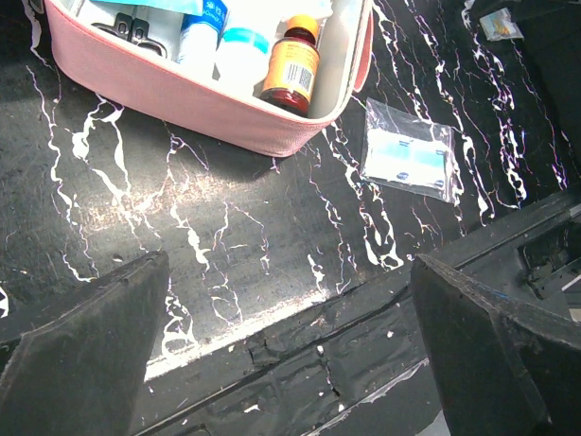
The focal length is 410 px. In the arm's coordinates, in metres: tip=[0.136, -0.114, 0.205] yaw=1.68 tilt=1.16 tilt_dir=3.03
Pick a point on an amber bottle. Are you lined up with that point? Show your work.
Amber bottle: pixel (293, 67)
Spot straight below the gripper: (180, 286)
Gap right in the picture ≈ 0.072 m
Gap up in the picture ≈ 0.181 m
Picture right, in the arm's axes = (cos(yaw), sin(yaw)) = (cos(1.68), sin(1.68)) = (-0.109, 0.994)
Picture up, in the arm's axes = (-sin(yaw), cos(yaw)) = (-0.994, -0.109)
Move = gap right × picture right + gap up × picture up = 0.072 × (-0.109, 0.994) + 0.181 × (-0.994, -0.109) = (-0.188, 0.052) m
New position = tip + move = (0.136, -0.114) + (-0.188, 0.052) = (-0.052, -0.062) m
Length of the move = √((-0.188)² + 0.052²) = 0.195 m
Lined up (within 0.02 m)? 0.195 ≥ 0.02, so no
